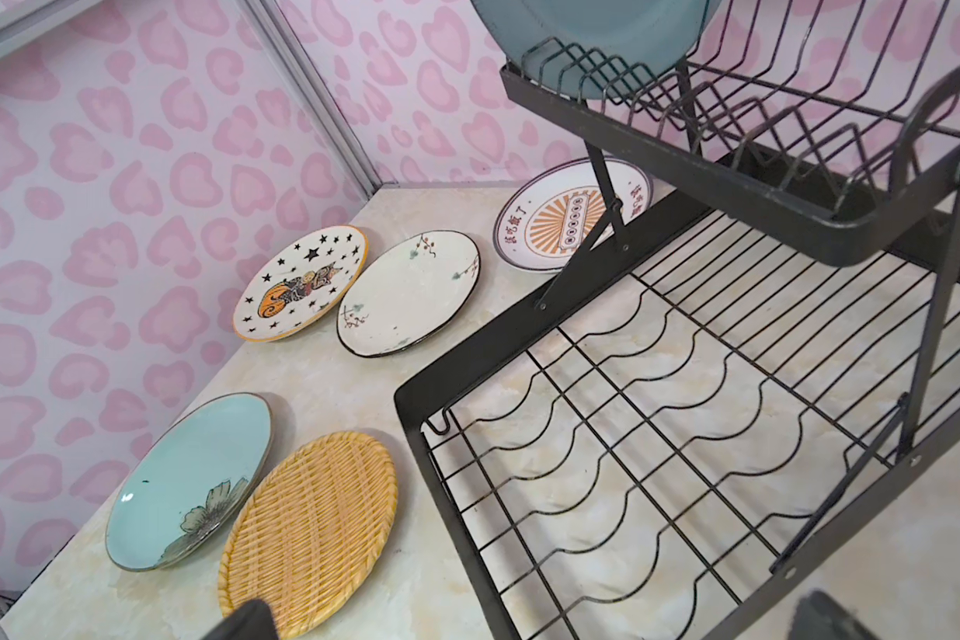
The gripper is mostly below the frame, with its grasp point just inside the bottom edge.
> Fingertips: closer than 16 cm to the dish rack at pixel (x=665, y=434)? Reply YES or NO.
NO
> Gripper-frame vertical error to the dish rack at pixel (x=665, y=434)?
15.9 cm down
